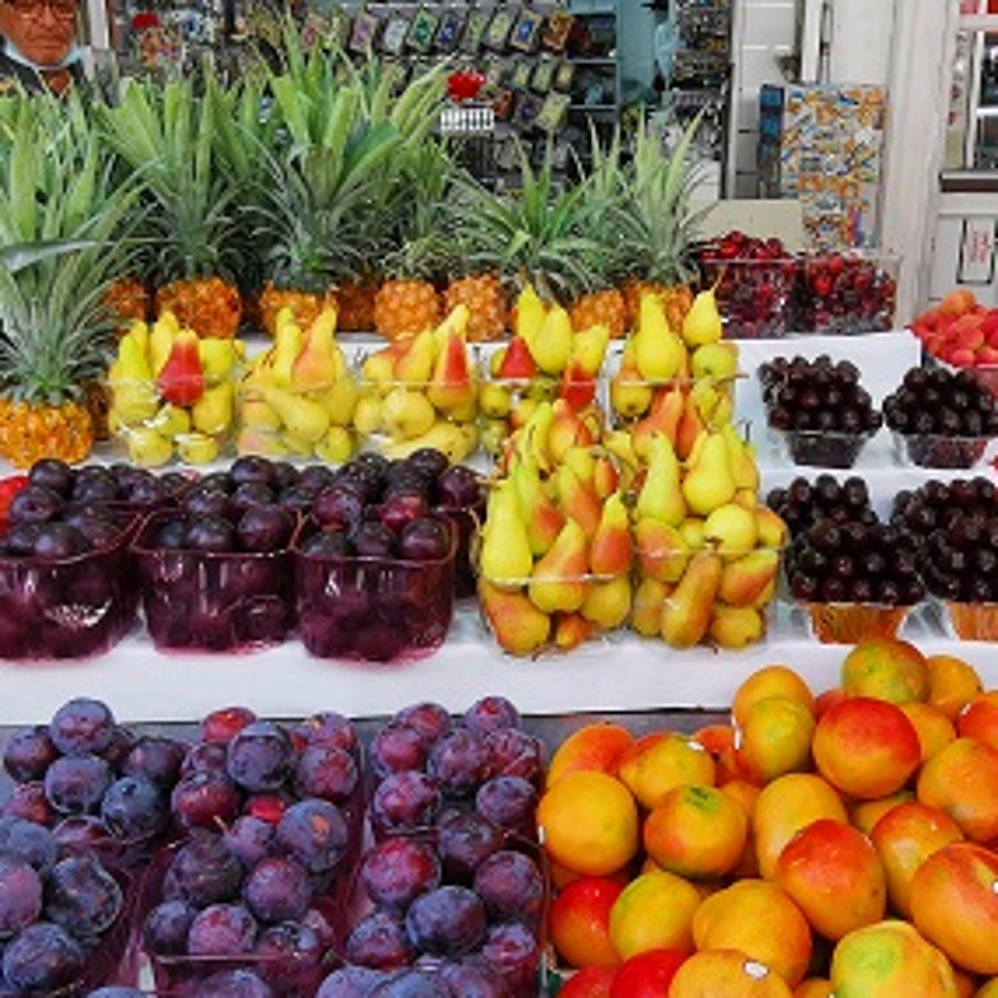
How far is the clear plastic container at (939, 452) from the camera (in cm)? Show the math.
Edges: (898, 442), (992, 442)
Real size ≈ 18.2 cm
Apparent size = 992 - 898 = 94 px
Focal length ≈ 1280 px
Depth = focal length × real size / apparent size = 1280 × 18.2 / 94 = 247.8 cm
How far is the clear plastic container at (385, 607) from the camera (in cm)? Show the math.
Edges: (294, 607), (455, 607)
Real size ≈ 23.7 cm
Apparent size = 455 - 294 = 161 px
Depth = focal length × real size / apparent size = 1280 × 23.7 / 161 = 188.4 cm
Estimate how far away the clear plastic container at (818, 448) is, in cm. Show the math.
Edges: (778, 434), (868, 437)
Real size ≈ 17.5 cm
Apparent size = √((868 - 778)² + (437 - 434)²) = 90 px
Depth = focal length × real size / apparent size = 1280 × 17.5 / 90 = 248.9 cm
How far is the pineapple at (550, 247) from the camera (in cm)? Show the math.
Edges: (527, 167), (598, 320)
Real size ≈ 38.7 cm
Apparent size = √((598 - 527)² + (320 - 167)²) = 169 px
Depth = focal length × real size / apparent size = 1280 × 38.7 / 169 = 293.1 cm
